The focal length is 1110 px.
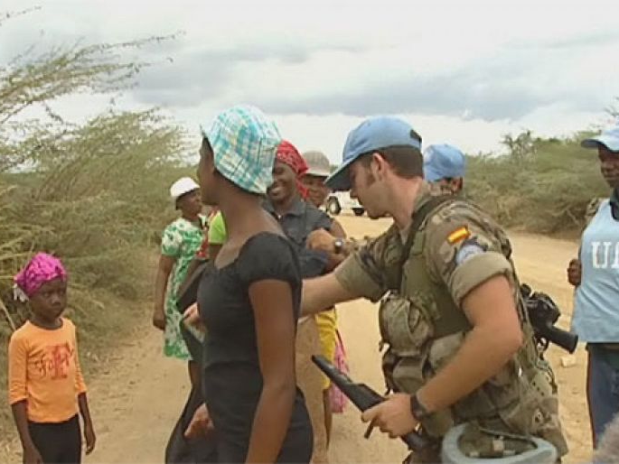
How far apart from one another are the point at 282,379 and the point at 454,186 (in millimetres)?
1550

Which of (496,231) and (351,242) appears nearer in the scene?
(496,231)

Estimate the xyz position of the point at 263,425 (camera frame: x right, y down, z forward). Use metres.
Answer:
(-0.12, 0.51, 2.93)

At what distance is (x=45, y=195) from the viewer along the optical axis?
11.3m

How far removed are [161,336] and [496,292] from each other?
9.77 m

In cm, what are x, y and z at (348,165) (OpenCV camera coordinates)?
(11, -19, 316)

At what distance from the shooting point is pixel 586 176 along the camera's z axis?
25.8 metres

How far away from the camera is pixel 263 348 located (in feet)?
9.55

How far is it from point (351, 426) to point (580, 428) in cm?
156

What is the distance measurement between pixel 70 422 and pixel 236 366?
218 centimetres

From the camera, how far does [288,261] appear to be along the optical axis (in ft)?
9.74

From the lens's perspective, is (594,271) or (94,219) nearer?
(594,271)

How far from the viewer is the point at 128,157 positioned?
13821 millimetres

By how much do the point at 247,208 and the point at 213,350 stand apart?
0.41 metres

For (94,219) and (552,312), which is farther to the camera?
(94,219)

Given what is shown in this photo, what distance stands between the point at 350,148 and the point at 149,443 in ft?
15.6

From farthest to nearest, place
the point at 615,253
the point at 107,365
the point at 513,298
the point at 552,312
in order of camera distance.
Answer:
1. the point at 107,365
2. the point at 615,253
3. the point at 552,312
4. the point at 513,298

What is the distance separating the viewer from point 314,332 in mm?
5105

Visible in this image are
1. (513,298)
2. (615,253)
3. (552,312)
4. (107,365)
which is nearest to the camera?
(513,298)

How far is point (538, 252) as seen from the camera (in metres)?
22.1

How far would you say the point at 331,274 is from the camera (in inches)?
145

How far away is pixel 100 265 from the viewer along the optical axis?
12525mm

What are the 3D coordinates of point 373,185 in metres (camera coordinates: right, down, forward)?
(0.18, -0.13, 3.14)
